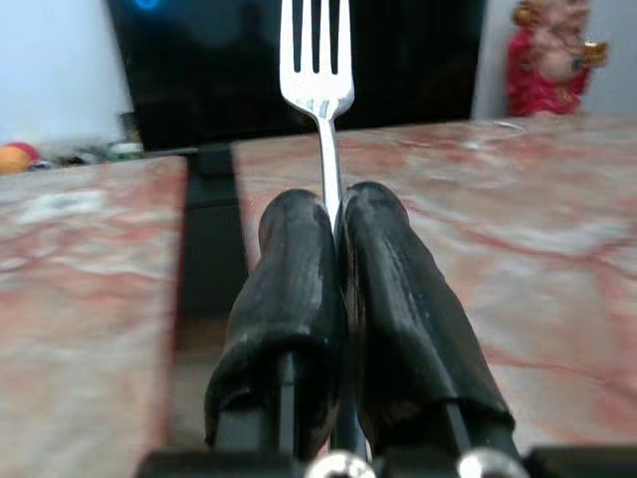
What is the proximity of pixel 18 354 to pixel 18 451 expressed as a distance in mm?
100

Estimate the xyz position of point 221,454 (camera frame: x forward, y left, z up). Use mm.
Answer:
(52, 13, -28)

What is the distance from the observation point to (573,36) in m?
1.233

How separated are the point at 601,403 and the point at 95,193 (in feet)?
2.224

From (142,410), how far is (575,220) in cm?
46.1

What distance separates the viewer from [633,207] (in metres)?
0.474

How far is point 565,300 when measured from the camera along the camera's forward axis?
0.323 m

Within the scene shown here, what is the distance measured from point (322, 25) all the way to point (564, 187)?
52.0cm

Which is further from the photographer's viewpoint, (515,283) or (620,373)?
(515,283)

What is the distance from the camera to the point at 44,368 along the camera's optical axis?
29.6 cm

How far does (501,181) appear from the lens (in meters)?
0.560

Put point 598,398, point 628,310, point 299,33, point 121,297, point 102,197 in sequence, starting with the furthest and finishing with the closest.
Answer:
1. point 102,197
2. point 121,297
3. point 628,310
4. point 598,398
5. point 299,33

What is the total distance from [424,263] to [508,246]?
369 mm

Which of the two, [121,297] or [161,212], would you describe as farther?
[161,212]

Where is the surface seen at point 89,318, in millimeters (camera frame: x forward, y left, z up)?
(348, 199, -71)

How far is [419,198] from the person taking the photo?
0.517m

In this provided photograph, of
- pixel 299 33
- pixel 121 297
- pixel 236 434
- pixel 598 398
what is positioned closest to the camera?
pixel 236 434

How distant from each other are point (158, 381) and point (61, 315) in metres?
0.142

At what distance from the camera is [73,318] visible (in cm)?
34.9

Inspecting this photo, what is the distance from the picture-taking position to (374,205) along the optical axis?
8.9 centimetres

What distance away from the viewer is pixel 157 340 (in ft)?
1.045

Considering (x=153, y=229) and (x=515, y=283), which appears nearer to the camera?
(x=515, y=283)

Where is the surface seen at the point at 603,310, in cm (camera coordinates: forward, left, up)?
(31.0, -22.1, -5.7)
